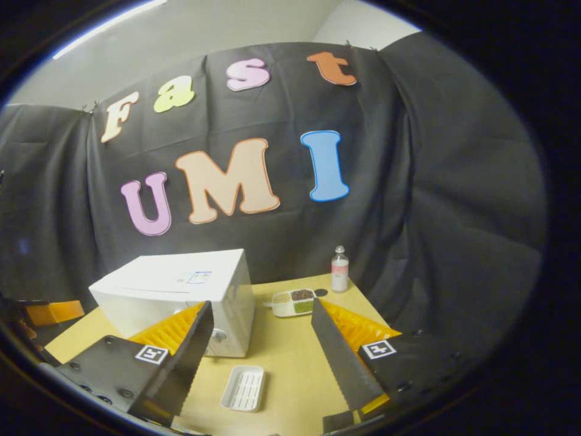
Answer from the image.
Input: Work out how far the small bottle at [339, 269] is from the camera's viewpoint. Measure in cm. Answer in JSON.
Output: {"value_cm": 61.6}
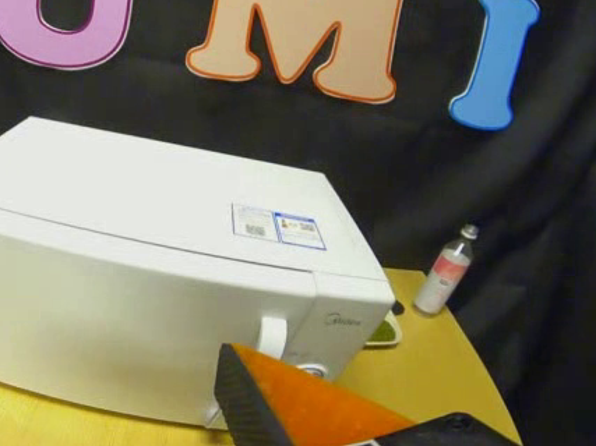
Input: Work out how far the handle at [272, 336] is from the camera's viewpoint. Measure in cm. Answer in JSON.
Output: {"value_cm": 33.1}
